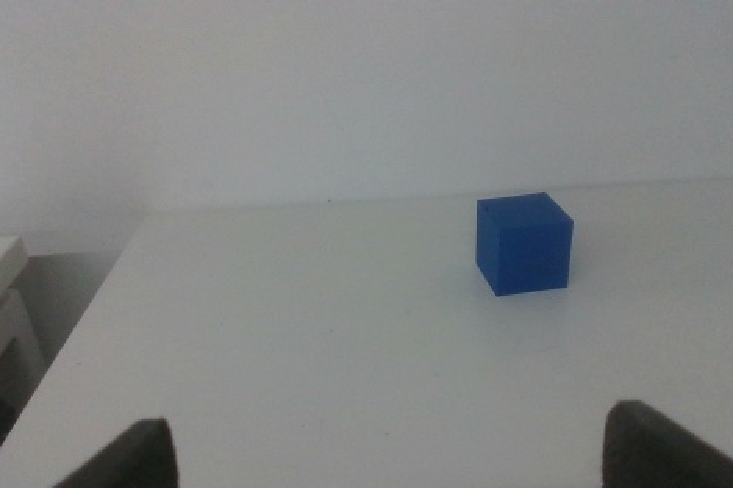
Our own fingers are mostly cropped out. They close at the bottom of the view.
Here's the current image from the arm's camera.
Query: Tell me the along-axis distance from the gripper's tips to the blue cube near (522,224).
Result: Around 34 cm to go.
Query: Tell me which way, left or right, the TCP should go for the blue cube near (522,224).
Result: right
